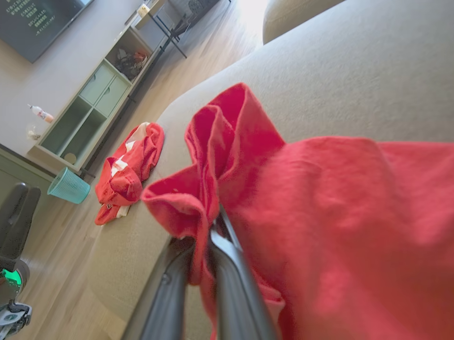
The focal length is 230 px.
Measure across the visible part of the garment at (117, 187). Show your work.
Real span: about 23.7 cm
Edges: (99, 224), (150, 123)
Span in the image = sqrt((150 - 99)^2 + (224 - 123)^2) = 113 px
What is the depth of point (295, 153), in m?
0.16
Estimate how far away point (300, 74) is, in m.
0.28
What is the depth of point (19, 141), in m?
1.98
